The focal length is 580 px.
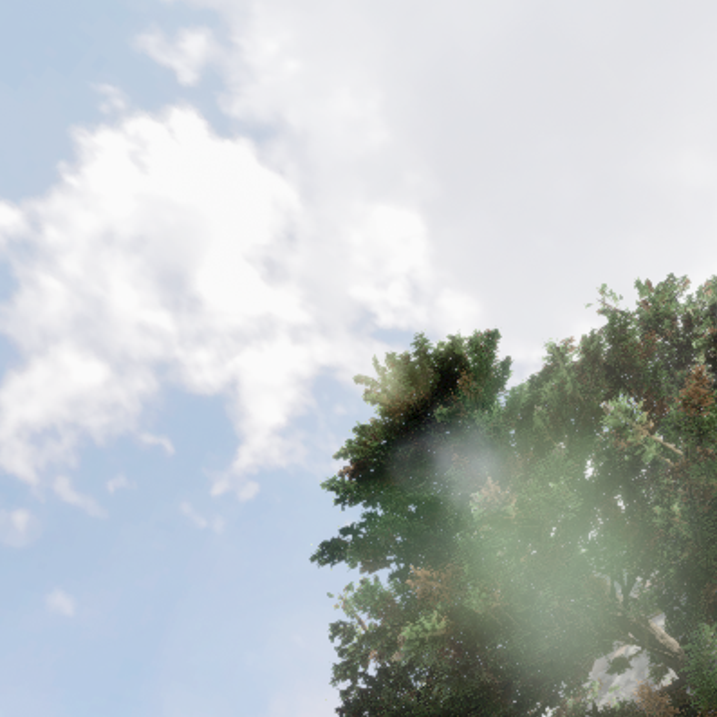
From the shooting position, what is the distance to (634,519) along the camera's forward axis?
5013 mm

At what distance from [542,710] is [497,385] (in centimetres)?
317

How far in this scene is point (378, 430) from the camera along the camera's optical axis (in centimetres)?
650

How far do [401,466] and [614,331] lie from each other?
8.91 ft

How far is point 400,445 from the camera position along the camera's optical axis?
18.7 feet

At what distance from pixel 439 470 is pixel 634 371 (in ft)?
7.71

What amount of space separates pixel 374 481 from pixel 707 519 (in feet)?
11.7

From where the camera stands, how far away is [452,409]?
17.2ft

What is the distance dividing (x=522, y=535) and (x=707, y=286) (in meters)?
12.1

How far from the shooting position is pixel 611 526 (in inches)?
199

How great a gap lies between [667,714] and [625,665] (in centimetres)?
188

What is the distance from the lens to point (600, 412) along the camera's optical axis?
5.94 m

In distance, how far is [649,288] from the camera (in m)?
15.3

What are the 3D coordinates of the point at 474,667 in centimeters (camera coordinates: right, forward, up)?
(75, 344, -197)

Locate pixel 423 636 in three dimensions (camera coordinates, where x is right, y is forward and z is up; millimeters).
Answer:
(398, 3255, -1658)

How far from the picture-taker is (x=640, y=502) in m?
5.05

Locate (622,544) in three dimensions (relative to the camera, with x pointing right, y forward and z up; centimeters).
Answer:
(245, 496, -172)

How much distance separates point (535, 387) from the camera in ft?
20.4
